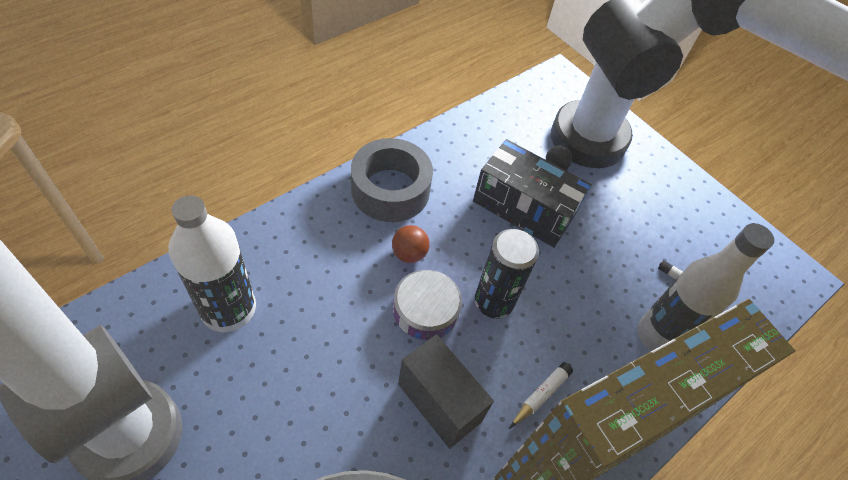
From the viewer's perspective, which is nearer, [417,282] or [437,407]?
[437,407]

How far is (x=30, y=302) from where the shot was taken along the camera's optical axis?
0.419 meters

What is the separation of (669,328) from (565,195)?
0.697 feet

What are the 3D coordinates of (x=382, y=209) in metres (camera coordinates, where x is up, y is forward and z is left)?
(0.041, 0.812, 0.056)

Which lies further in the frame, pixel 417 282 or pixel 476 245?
pixel 476 245

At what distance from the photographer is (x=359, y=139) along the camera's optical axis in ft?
5.735

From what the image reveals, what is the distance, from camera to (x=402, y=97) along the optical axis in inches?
73.23

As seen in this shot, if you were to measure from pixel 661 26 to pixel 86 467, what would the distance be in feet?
2.701

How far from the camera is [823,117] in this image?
1.990 meters

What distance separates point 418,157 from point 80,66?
147.1cm

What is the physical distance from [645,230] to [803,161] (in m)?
1.341

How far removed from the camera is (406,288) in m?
0.740

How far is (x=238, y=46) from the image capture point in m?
1.919

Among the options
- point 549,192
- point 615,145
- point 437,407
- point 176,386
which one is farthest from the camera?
point 615,145

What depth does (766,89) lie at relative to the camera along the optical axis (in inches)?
80.41

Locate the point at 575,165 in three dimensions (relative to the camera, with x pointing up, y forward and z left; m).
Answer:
(0.116, 0.926, -0.235)

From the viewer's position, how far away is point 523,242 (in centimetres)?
67.3

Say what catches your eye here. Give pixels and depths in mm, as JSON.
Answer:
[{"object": "box", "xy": [530, 192], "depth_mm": 793}, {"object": "block", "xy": [443, 391], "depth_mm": 628}]
